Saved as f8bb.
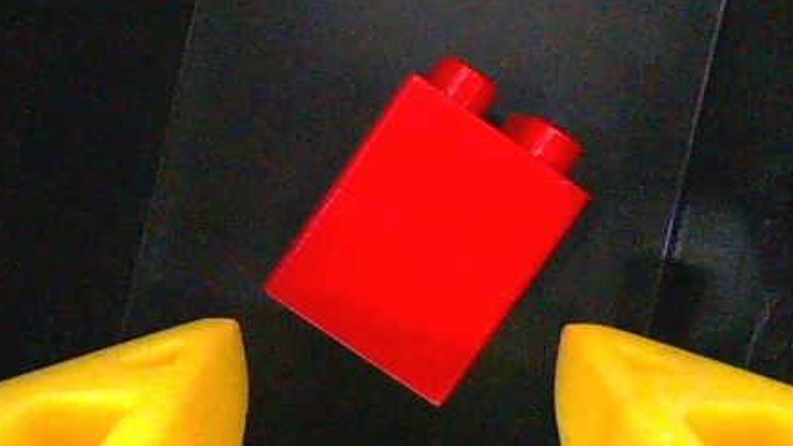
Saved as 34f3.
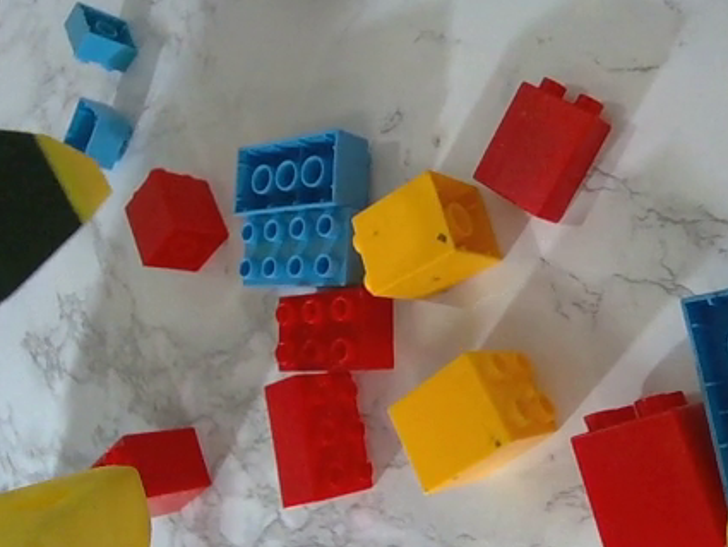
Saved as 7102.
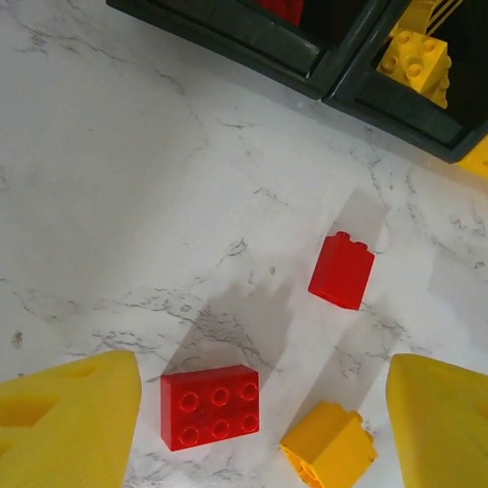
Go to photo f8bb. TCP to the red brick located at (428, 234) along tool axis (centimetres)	1.3
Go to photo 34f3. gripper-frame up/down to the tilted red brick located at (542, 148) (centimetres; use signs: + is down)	-0.7
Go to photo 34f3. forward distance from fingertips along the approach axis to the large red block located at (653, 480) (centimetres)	6.6
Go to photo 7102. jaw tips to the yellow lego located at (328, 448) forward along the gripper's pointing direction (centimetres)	6.9
